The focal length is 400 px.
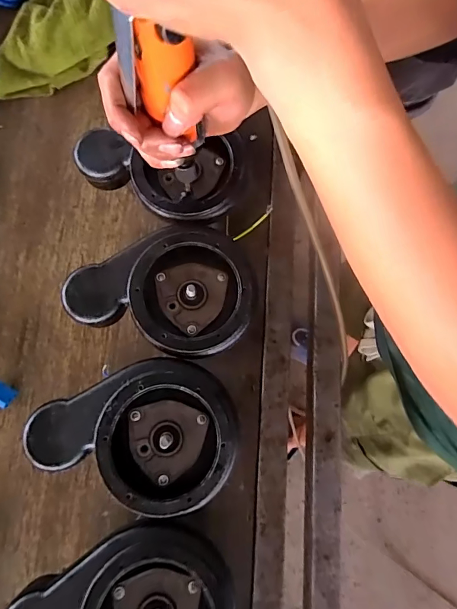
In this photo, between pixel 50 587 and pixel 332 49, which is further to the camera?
pixel 50 587

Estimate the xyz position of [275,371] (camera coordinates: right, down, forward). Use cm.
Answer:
(6.2, 8.4, 53.3)

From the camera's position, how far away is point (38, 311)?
534 millimetres

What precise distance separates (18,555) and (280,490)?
312mm

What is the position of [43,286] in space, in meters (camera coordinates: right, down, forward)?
(-0.249, -0.028, 0.542)

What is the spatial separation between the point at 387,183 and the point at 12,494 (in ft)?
1.74

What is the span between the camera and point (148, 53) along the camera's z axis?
0.22 meters

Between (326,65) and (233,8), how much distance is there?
46mm

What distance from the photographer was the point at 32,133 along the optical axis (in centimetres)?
57.8

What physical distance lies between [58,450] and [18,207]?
38.7 cm

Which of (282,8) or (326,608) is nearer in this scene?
(282,8)

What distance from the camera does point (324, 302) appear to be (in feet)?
1.79

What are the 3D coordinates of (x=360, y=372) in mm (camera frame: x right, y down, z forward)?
(186, 91, 572)

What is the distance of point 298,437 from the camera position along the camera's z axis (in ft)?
3.74

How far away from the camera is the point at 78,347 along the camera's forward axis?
1.733 feet

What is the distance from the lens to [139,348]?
0.53m

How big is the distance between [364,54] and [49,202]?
51.4 centimetres

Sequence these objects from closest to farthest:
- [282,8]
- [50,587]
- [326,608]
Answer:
[282,8]
[50,587]
[326,608]

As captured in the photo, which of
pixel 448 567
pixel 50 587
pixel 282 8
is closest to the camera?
pixel 282 8

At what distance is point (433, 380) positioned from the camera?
0.23 m

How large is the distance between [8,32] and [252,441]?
27.14 inches

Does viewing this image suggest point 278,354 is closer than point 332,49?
No

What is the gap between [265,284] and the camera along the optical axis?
0.56 m
